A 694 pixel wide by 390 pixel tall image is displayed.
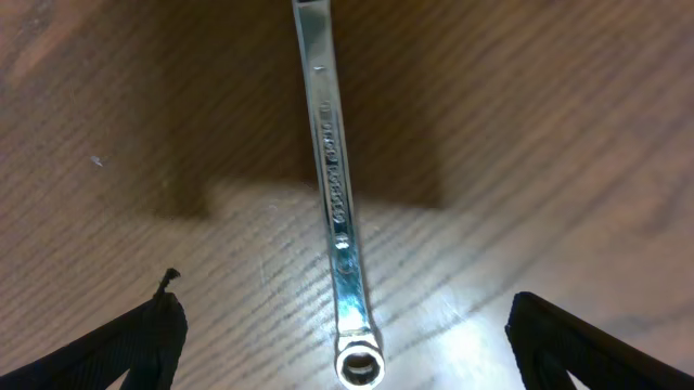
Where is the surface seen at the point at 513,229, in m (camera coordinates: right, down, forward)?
(0.062, 0.013, 0.128)

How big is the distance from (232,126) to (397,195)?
0.204 feet

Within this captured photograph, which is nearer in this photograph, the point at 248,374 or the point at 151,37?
the point at 151,37

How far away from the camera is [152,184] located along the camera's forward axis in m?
0.125

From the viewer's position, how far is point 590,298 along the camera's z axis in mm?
134

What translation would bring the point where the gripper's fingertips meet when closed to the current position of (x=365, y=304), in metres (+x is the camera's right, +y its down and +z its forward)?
(0.009, 0.007, 0.038)

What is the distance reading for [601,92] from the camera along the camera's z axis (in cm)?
11.8

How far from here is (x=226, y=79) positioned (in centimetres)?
11.8

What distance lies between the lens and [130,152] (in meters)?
0.123

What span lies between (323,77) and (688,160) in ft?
0.428

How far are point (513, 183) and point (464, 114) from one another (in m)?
0.031

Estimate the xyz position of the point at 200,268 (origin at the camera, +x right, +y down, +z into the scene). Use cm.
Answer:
(-5.4, 2.8, 13.2)

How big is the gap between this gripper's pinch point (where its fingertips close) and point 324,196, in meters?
0.046

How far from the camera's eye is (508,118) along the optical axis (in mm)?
120

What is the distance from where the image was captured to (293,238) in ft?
0.424

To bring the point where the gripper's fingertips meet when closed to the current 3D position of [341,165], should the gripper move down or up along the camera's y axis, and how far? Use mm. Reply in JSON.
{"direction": "up", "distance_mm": 45}

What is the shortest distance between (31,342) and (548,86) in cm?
21.6

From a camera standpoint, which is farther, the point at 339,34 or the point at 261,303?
the point at 261,303

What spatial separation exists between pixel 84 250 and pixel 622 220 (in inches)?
7.87

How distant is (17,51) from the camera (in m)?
0.116

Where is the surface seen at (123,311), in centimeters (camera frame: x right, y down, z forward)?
(-8.6, 4.6, 13.6)

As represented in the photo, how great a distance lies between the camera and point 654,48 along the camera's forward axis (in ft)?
0.377

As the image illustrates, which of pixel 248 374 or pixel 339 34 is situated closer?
pixel 339 34

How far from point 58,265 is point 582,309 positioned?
20.2 cm

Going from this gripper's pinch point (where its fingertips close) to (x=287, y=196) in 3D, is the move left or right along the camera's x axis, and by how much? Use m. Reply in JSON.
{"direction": "left", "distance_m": 0.020}
